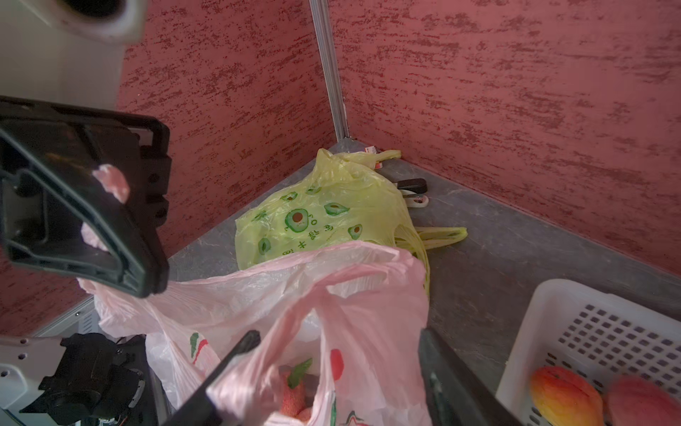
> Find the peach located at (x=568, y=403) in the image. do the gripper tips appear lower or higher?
Higher.
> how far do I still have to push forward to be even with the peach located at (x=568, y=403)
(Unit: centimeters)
8.3 cm.
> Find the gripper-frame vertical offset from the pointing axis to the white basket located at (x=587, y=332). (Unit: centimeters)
18.2 cm down.
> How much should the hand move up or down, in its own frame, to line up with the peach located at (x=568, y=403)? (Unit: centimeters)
20.4 cm down.
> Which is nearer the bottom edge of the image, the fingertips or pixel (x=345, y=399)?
Pixel (x=345, y=399).
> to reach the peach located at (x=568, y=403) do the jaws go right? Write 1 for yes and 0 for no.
1
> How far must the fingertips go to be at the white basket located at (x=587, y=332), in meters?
0.398 m.
